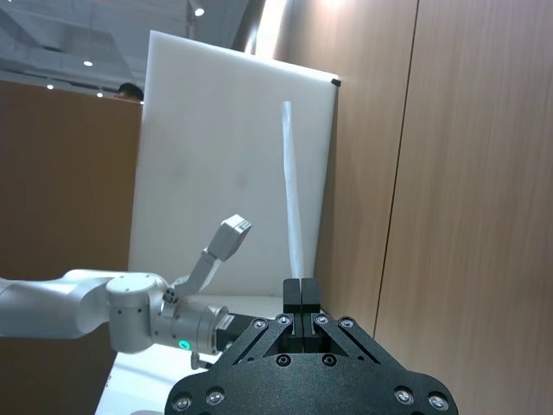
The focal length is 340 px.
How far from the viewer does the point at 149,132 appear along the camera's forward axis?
0.823 metres

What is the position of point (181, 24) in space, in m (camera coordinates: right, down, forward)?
(-0.961, -1.827, 3.363)

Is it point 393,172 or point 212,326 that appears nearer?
point 212,326

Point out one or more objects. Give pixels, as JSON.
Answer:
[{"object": "straw", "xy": [295, 215]}]

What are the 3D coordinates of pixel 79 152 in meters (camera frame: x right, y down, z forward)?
(-0.470, -0.130, 0.799)

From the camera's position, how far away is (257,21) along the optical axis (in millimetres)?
2271

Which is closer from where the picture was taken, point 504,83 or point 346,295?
point 504,83

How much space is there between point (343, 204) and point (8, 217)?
800mm

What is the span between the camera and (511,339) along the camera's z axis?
1.405ft

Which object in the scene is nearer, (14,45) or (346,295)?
(346,295)

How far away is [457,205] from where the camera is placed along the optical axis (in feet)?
1.731

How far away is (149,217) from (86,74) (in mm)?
3651

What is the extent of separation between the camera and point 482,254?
1.572ft

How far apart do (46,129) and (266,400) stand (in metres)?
0.896

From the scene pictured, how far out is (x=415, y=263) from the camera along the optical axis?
611 millimetres

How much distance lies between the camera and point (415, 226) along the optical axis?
61.6 cm

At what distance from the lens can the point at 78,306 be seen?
0.366 m

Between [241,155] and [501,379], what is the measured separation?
70.3 centimetres
